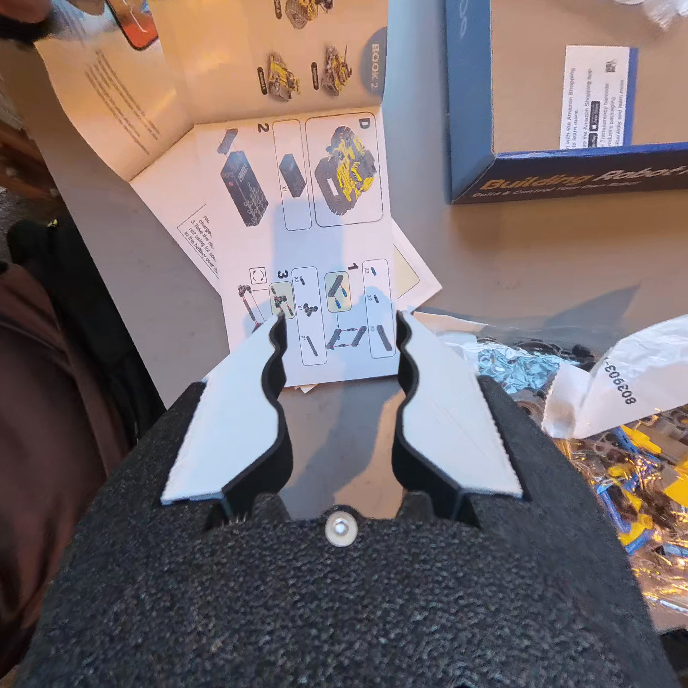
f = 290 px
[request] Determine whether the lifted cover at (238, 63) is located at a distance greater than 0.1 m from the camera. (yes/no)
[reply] Yes.
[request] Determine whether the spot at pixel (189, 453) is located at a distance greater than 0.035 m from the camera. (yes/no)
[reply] Yes.
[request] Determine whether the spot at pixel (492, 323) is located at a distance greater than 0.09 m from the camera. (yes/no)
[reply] Yes.
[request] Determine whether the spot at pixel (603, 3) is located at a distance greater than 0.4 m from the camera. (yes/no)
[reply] No.
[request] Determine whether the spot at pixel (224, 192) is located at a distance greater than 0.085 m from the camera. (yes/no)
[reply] Yes.
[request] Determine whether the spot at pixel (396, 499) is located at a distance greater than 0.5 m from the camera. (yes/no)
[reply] No.
